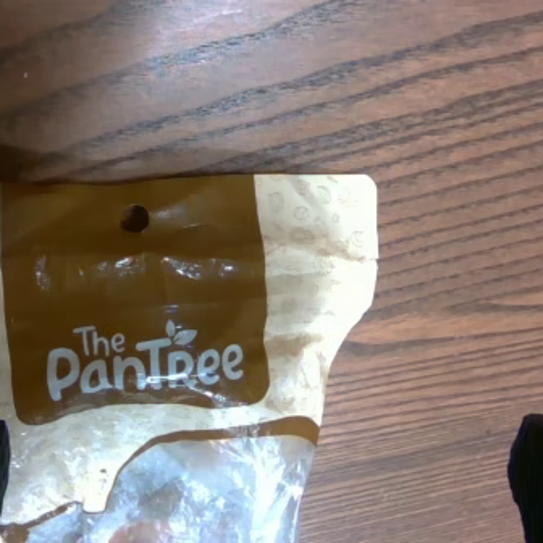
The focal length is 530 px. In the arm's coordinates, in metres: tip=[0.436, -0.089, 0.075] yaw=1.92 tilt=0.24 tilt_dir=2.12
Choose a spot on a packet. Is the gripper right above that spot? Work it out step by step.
Packet: pixel (130, 314)
Where the gripper would land: (201, 300)
Gap right in the picture ≈ -0.020 m
Gap up in the picture ≈ -0.001 m
Picture right, in the arm's axes = (cos(yaw), sin(yaw)) = (cos(1.92), sin(1.92)) = (-0.342, 0.940)
Picture up, in the arm's axes = (-sin(yaw), cos(yaw)) = (-0.940, -0.342)
Move = gap right × picture right + gap up × picture up = -0.020 × (-0.342, 0.940) + (-0.001) × (-0.940, -0.342) = (0.008, -0.018) m
New position = tip + move = (0.436, -0.089) + (0.008, -0.018) = (0.444, -0.107) m
Distance to move = √(0.008² + (-0.018)²) = 0.01970 m
Lined up (within 0.02 m)? 0.01970 < 0.02, so yes
